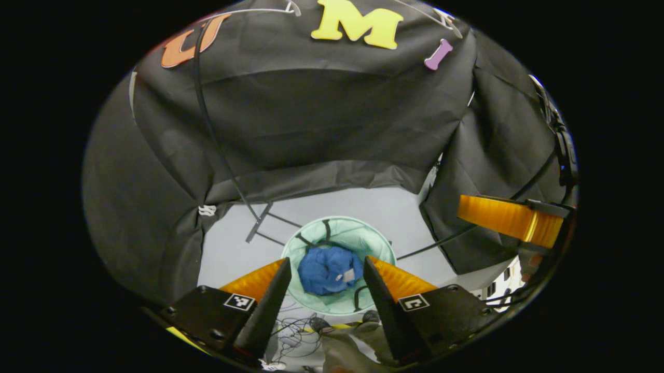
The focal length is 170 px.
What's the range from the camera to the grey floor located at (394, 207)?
Its depth is about 111 cm.
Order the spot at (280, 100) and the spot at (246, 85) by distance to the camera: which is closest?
the spot at (246, 85)
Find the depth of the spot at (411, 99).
About 58 cm from the camera.
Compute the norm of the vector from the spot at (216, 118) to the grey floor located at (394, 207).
I'd say 119 cm.
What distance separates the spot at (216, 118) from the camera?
47 cm, roughly.
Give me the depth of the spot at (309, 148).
That's 76 cm.
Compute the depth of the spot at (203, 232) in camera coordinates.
Close to 87 cm.
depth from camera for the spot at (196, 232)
84 cm.
